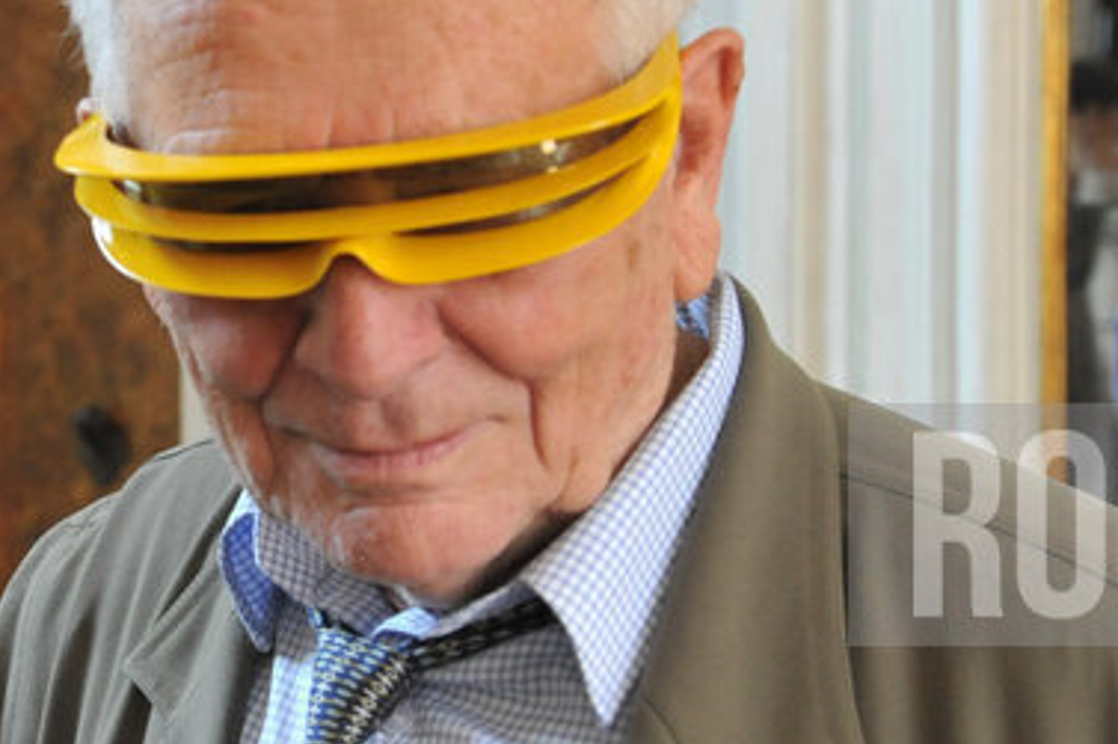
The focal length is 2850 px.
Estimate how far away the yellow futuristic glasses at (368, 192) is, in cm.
78.7
